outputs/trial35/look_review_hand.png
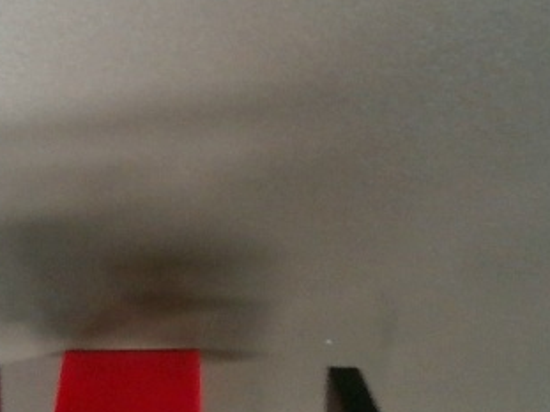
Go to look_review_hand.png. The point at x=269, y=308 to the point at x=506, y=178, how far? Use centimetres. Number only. 5.8
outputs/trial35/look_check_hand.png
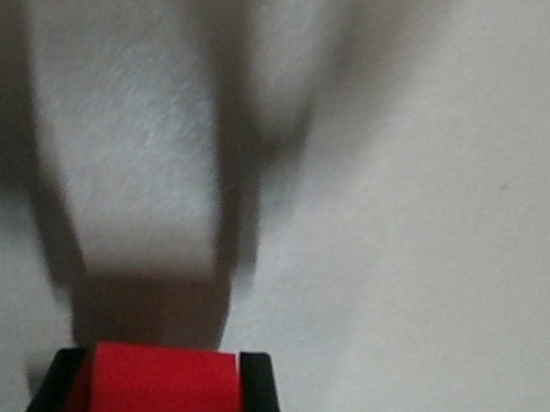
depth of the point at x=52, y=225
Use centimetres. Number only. 14.8
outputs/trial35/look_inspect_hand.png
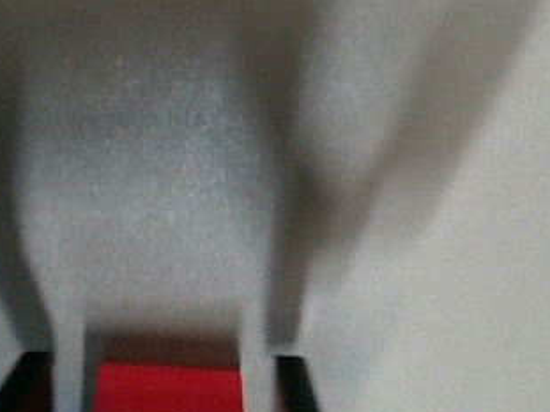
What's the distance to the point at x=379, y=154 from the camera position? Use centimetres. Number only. 12.4
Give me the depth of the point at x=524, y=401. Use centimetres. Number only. 18.1
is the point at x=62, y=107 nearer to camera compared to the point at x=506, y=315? yes
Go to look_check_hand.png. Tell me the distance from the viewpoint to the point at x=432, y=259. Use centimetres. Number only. 16.9
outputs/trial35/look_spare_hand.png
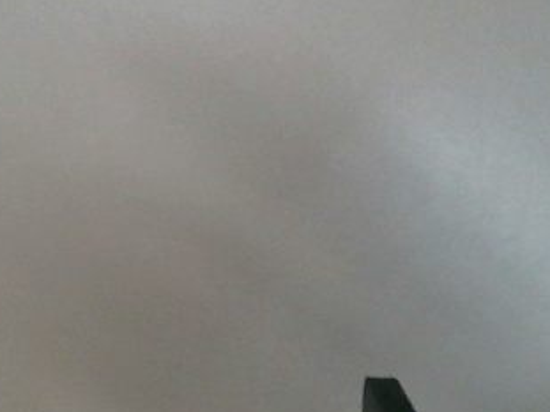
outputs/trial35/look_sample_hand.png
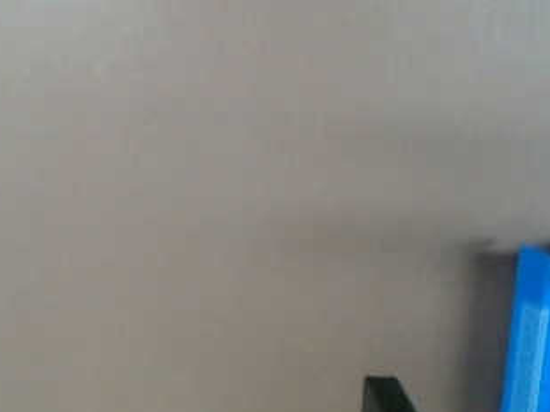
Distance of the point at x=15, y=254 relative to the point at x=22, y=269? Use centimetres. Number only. 1.7
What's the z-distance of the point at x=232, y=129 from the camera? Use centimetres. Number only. 61.0
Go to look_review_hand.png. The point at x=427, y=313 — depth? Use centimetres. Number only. 16.5
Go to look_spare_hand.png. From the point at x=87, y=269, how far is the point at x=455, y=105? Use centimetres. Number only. 30.0
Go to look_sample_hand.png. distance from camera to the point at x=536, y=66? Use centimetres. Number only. 61.5
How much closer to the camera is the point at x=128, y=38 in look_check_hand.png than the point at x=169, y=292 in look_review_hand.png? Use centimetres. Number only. 3.3
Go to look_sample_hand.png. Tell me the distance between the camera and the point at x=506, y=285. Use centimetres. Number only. 66.1
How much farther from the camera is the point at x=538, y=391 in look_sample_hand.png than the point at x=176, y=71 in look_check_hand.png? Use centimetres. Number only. 49.6
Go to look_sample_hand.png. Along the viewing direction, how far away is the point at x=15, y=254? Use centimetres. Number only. 62.3
